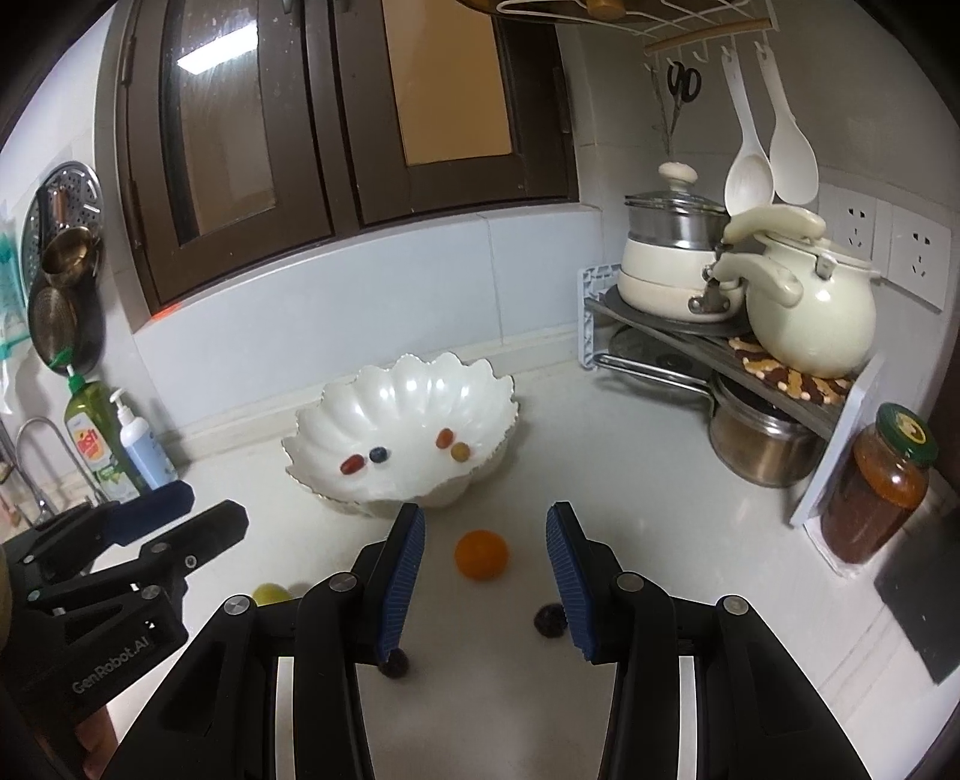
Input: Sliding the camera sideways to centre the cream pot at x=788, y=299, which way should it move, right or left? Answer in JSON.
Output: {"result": "right"}
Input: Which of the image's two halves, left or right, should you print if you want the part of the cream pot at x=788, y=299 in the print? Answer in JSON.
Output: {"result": "right"}
